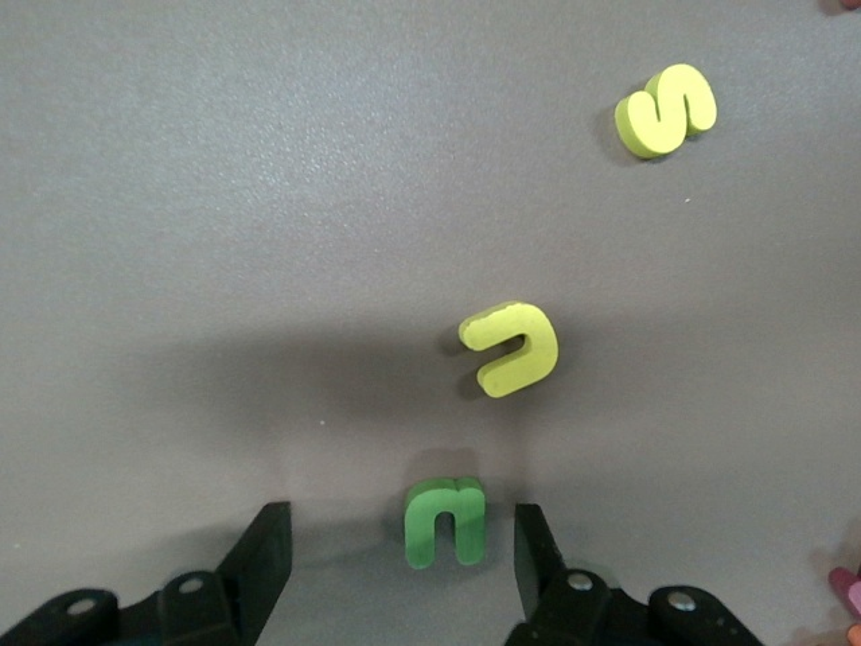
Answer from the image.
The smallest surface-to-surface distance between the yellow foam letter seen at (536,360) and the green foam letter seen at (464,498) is 2.5 centimetres.
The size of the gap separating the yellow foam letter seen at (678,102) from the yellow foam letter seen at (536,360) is 5.0 centimetres.
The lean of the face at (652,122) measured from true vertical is 87 degrees.
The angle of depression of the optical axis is 80 degrees.
